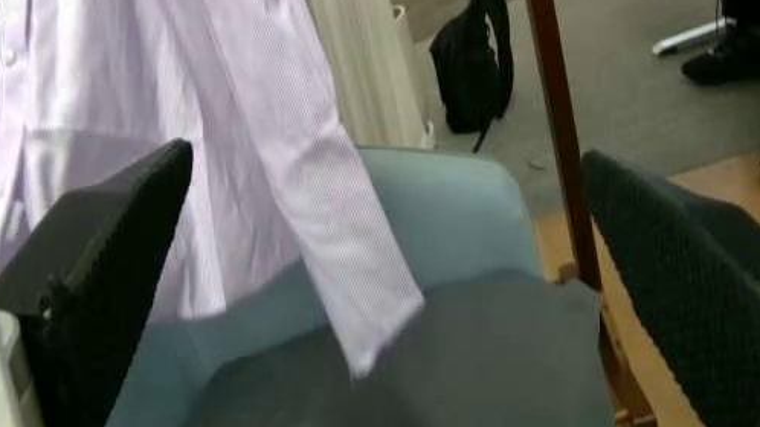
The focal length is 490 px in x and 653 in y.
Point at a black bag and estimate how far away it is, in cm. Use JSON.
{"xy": [475, 81], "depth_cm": 190.7}
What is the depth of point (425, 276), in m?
0.696
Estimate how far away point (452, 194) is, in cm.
65.7
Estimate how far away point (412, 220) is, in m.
0.673
